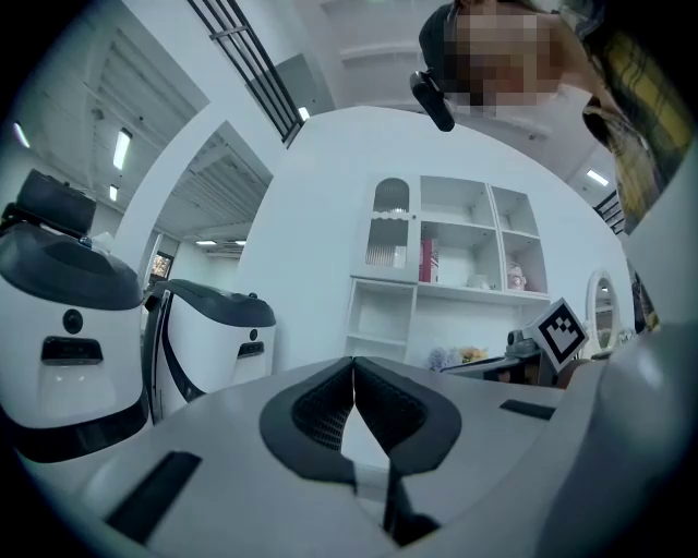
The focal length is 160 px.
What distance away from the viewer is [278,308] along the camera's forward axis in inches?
42.65

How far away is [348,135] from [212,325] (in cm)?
202.1

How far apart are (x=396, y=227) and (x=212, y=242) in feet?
17.824

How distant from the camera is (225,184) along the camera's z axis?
198.2 centimetres

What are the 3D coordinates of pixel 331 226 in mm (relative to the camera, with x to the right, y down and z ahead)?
(-139, -375, 1147)

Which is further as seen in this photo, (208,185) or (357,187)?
(208,185)

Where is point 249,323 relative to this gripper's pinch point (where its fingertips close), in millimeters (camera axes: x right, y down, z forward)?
(-441, 140, 520)

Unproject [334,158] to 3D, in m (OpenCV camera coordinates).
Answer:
(-0.153, -1.147, 1.371)

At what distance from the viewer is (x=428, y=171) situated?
1.082 meters

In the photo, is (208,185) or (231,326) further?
(208,185)

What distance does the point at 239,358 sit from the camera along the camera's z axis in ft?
1.870

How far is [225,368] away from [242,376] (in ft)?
0.362

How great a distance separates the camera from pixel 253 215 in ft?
9.336

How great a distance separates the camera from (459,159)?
1.052 meters

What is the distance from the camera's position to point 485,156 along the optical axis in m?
1.011

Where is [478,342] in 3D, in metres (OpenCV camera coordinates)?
(0.683, 0.346, 0.719)

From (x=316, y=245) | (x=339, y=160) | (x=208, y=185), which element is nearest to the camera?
(x=316, y=245)

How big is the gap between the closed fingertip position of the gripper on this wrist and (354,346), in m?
0.804

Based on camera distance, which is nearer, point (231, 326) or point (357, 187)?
point (231, 326)

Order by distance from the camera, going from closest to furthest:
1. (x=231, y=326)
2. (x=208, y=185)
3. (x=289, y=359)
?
(x=231, y=326) → (x=289, y=359) → (x=208, y=185)

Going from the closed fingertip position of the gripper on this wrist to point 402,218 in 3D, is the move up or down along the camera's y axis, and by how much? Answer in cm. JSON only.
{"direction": "up", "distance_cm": 34.1}

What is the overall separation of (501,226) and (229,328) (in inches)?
52.36

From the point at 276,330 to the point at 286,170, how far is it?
160.5 centimetres

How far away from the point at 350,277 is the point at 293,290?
51.9 centimetres

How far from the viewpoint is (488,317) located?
0.737 meters

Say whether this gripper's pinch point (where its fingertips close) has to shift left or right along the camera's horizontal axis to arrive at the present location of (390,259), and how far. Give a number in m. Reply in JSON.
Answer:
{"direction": "right", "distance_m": 0.171}

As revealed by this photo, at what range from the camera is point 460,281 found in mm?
836
